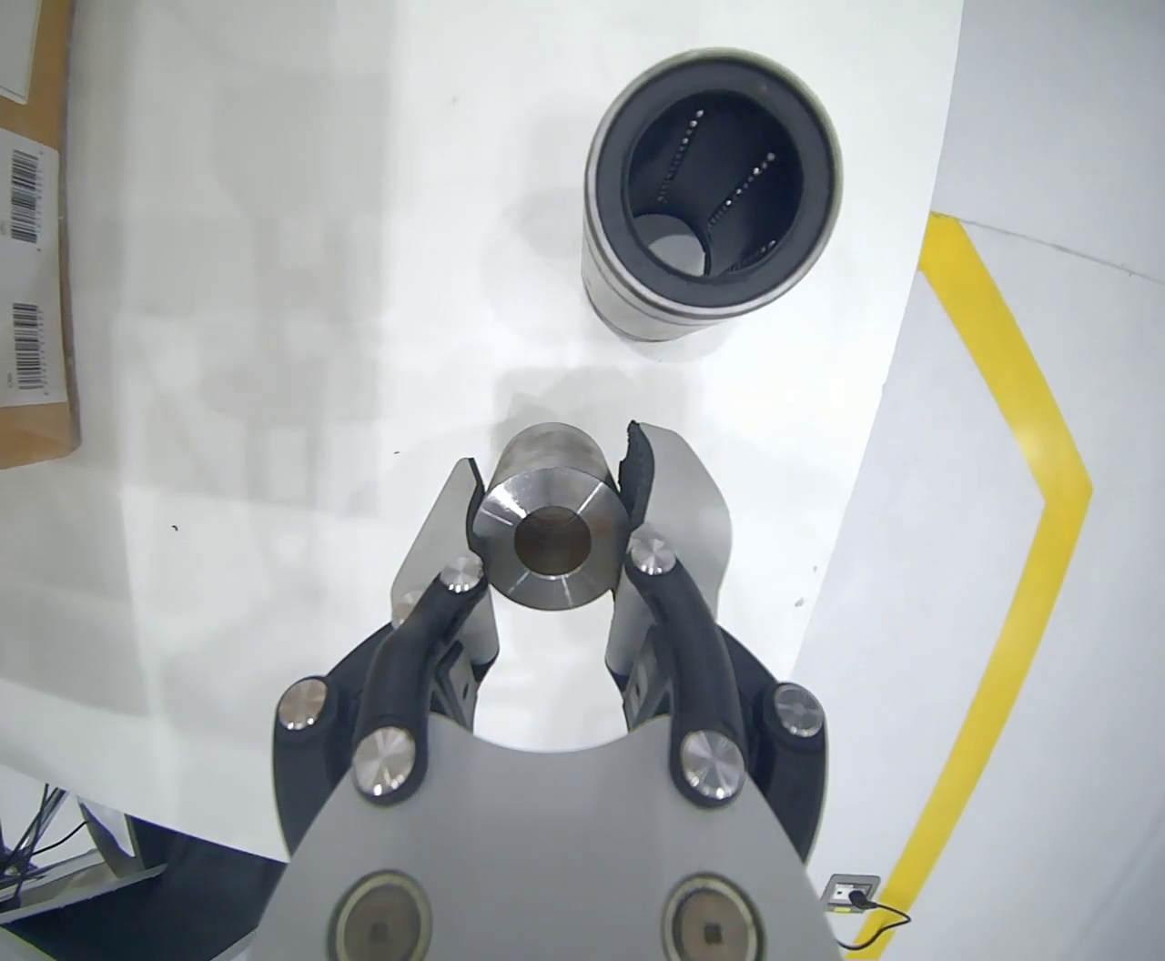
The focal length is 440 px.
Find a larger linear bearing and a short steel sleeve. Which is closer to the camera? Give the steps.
Larger linear bearing: at (711, 228), depth ≈ 13.3 cm
Short steel sleeve: at (547, 539), depth ≈ 9.8 cm
Compare the depths: 9.8 < 13.3
Closer to the camera: short steel sleeve
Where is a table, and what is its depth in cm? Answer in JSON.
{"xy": [272, 272], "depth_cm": 15.7}
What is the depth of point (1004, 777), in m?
0.82
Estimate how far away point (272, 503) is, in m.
0.18
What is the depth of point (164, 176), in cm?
15.2
